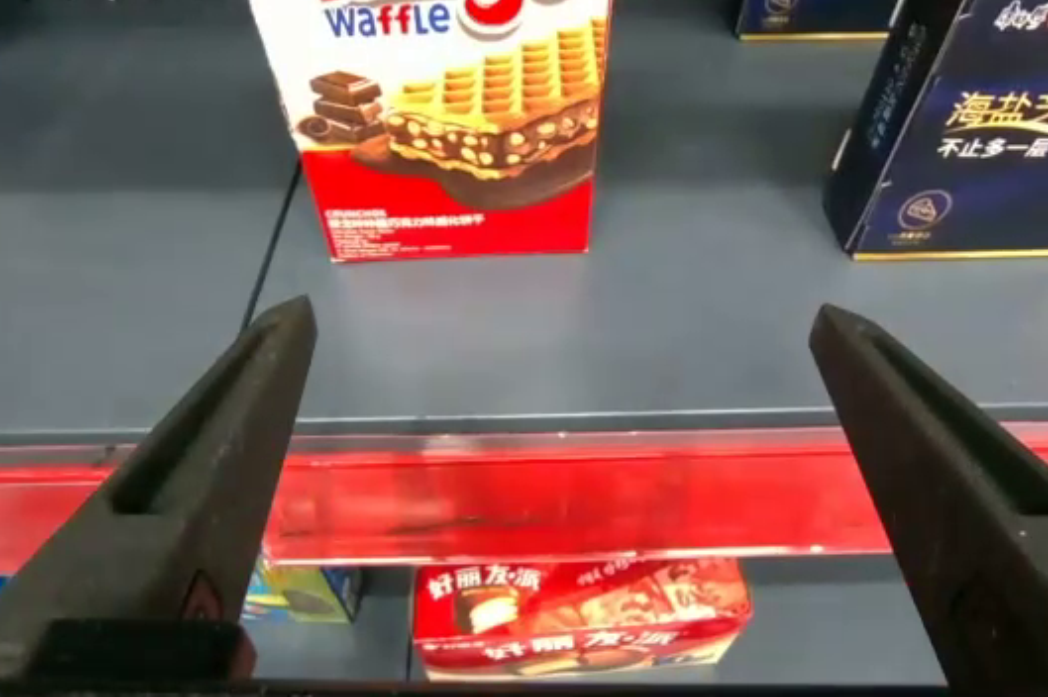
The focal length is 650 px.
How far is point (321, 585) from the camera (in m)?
0.499
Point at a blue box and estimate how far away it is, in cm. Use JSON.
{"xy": [1001, 113], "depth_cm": 20.2}
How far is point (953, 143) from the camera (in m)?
0.210
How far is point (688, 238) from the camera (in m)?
0.258
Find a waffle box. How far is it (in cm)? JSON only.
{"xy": [450, 113], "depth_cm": 20.3}
